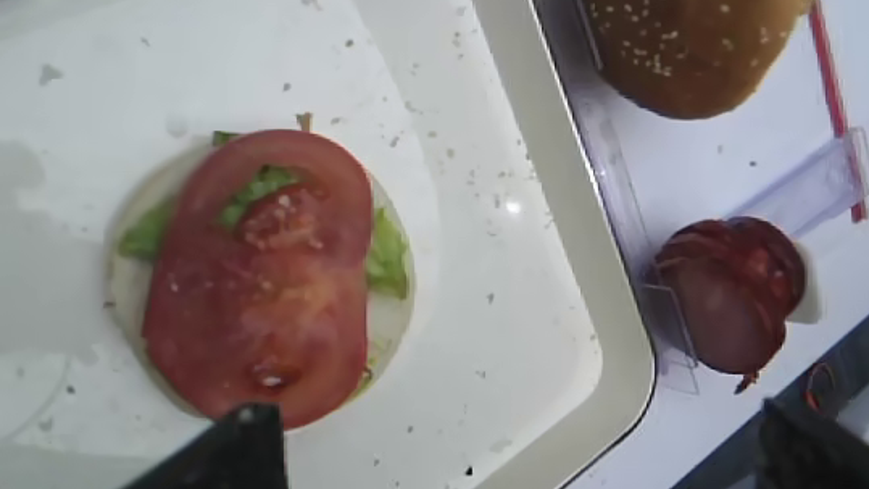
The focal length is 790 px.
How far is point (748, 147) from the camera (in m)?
0.389
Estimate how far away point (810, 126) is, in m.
0.412
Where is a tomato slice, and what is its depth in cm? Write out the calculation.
Position in the image: (255, 304)
Edge pixels: (154, 274), (365, 282)
Apparent size = √((365 − 154)² + (282 − 274)²) = 211 px
Actual size ≈ 6.0 cm
Depth = focal length × actual size ÷ apparent size = 790 × 6.0 ÷ 211 = 22.5 cm
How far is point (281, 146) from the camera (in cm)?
23.7
